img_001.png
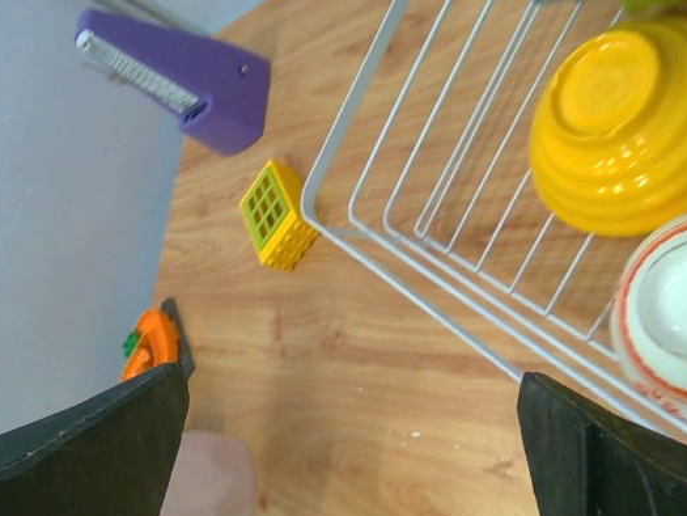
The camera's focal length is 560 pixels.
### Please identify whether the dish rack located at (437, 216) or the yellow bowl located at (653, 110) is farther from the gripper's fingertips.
The dish rack

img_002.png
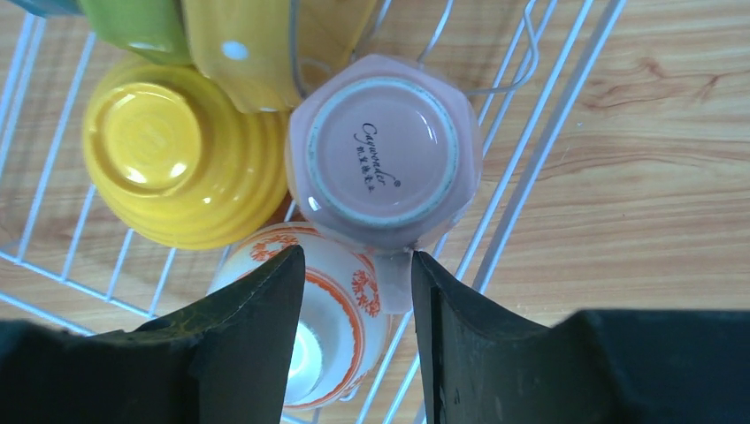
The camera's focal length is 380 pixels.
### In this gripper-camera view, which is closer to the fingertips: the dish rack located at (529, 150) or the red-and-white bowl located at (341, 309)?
The red-and-white bowl

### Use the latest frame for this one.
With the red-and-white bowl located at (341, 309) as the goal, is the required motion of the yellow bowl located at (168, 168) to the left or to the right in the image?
Right

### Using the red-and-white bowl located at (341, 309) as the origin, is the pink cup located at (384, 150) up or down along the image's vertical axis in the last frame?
Up

